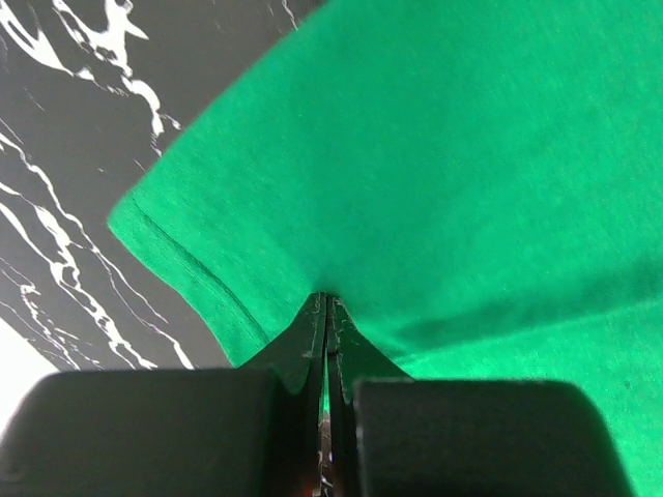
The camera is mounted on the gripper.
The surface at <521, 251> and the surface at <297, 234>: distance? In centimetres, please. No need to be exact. 7 centimetres
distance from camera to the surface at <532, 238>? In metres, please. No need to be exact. 0.11 metres
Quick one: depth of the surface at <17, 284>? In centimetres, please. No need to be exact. 24 centimetres
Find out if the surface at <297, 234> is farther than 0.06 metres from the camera Yes
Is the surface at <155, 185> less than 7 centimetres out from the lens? No
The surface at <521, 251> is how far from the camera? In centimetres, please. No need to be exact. 12 centimetres
